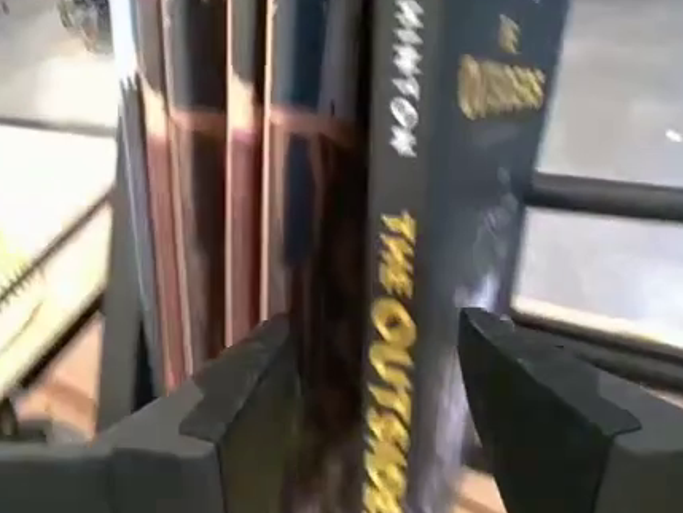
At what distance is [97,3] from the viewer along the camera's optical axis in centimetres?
332.6

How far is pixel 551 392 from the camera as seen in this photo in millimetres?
72

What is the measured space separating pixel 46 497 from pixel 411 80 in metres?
0.08

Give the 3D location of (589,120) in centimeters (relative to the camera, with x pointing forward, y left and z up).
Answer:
(187.2, -90.2, 49.5)

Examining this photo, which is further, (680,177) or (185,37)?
(680,177)

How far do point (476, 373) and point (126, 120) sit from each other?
0.10m

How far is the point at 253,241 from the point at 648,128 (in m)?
2.03

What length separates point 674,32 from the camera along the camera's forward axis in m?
2.10

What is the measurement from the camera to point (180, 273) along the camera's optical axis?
0.12m

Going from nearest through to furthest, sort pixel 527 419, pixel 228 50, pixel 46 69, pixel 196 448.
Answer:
1. pixel 196 448
2. pixel 527 419
3. pixel 228 50
4. pixel 46 69

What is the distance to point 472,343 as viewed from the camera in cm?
10.0

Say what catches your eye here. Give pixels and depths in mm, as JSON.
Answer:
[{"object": "black book", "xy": [438, 203], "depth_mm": 99}]

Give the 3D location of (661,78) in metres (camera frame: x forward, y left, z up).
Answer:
(1.932, -1.202, 0.667)

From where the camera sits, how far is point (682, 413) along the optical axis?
0.07m

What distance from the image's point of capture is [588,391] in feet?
0.23

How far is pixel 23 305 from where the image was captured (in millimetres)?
254

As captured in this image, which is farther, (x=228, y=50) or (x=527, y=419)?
(x=228, y=50)

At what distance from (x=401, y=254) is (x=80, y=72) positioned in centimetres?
317.6
